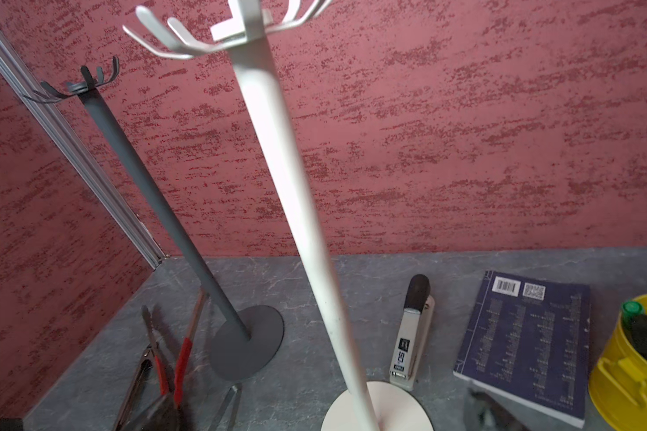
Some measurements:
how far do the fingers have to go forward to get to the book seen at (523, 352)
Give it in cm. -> around 22.2 centimeters
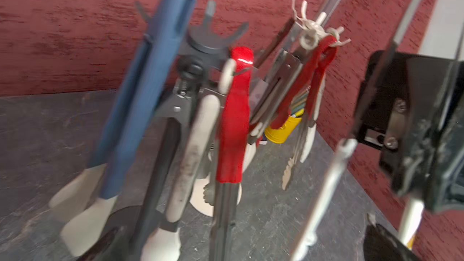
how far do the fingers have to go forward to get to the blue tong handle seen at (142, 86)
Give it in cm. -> around 8.3 centimeters
